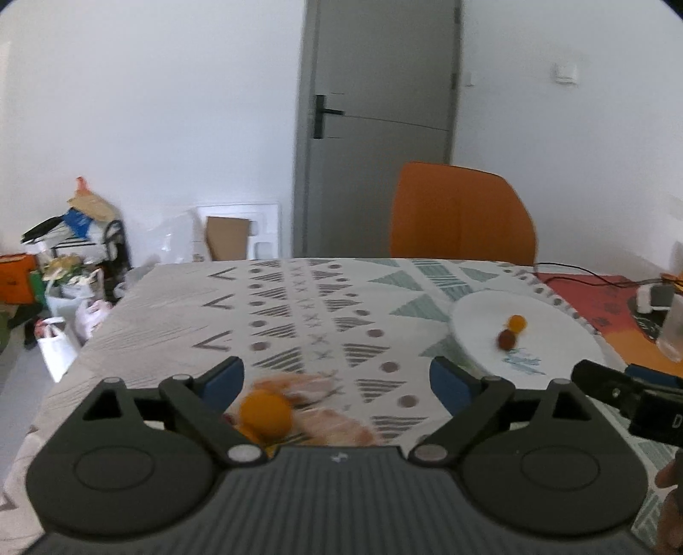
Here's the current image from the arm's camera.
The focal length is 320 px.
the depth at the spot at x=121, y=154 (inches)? 53.3 in
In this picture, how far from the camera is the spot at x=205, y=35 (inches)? 45.7 in
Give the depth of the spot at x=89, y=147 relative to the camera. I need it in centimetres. 127.3 cm
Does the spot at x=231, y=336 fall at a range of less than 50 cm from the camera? Yes
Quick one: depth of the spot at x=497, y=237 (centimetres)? 83.2 cm
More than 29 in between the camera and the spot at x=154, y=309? No
